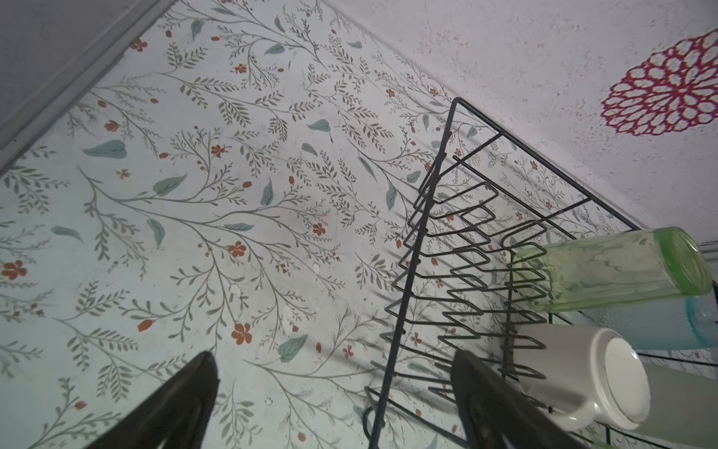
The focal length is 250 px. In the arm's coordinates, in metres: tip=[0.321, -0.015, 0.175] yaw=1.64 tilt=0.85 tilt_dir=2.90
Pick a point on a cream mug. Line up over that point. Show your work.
Cream mug: pixel (594, 385)
Going straight down, the gripper lands at: (279, 335)
Offset right in the picture ≈ 0.276 m
Offset up in the picture ≈ -0.043 m
Picture right, in the arm's axes = (cos(yaw), sin(yaw)) = (cos(1.64), sin(1.64)) = (-0.069, 0.998)
Picture up, in the arm's axes = (-sin(yaw), cos(yaw)) = (-0.998, -0.069)
Move = offset right · picture right + offset up · picture up = 0.276 · (-0.069, 0.998) + (-0.043) · (-0.998, -0.069) = (0.024, 0.278) m
Target = tip + move = (0.321, -0.015) + (0.024, 0.278) = (0.345, 0.263) m
Length of the move = √(0.024² + 0.278²) = 0.279 m
Lined up before moving (within 0.02 m)? 0.279 ≥ 0.02, so no
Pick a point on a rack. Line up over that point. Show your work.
Rack: pixel (457, 223)
Going straight down, the gripper lands at: (279, 335)
Offset right in the picture ≈ 0.249 m
Offset up in the picture ≈ 0.133 m
Picture right, in the arm's axes = (cos(yaw), sin(yaw)) = (cos(1.64), sin(1.64)) = (-0.069, 0.998)
Picture up, in the arm's axes = (-sin(yaw), cos(yaw)) = (-0.998, -0.069)
Move = offset right · picture right + offset up · picture up = 0.249 · (-0.069, 0.998) + 0.133 · (-0.998, -0.069) = (-0.150, 0.239) m
Target = tip + move = (0.321, -0.015) + (-0.150, 0.239) = (0.171, 0.224) m
Length of the move = √((-0.150)² + 0.239²) = 0.282 m
Lined up before moving (within 0.02 m)? 0.282 ≥ 0.02, so no
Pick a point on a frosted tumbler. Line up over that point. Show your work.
Frosted tumbler: pixel (589, 281)
Going straight down, the gripper lands at: (279, 335)
Offset right in the picture ≈ 0.345 m
Offset up in the picture ≈ 0.048 m
Picture right, in the arm's axes = (cos(yaw), sin(yaw)) = (cos(1.64), sin(1.64)) = (-0.069, 0.998)
Picture up, in the arm's axes = (-sin(yaw), cos(yaw)) = (-0.998, -0.069)
Move = offset right · picture right + offset up · picture up = 0.345 · (-0.069, 0.998) + 0.048 · (-0.998, -0.069) = (-0.072, 0.341) m
Target = tip + move = (0.321, -0.015) + (-0.072, 0.341) = (0.249, 0.326) m
Length of the move = √((-0.072)² + 0.341²) = 0.349 m
Lined up before moving (within 0.02 m)? 0.349 ≥ 0.02, so no
